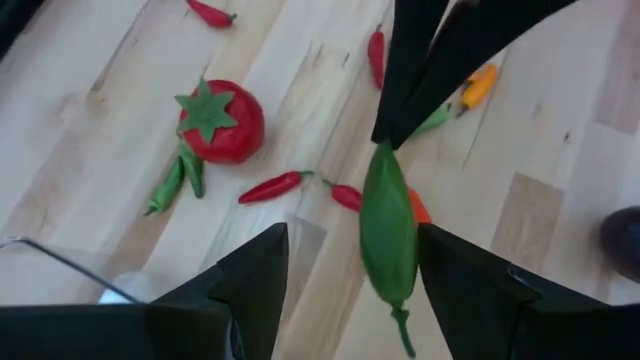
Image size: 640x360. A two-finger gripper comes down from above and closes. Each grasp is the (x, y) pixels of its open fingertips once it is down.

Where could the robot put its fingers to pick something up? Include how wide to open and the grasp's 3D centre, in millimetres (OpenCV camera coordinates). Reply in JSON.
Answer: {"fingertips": [[183, 159], [267, 95]], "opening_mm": 85, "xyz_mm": [-78, -46, 262]}

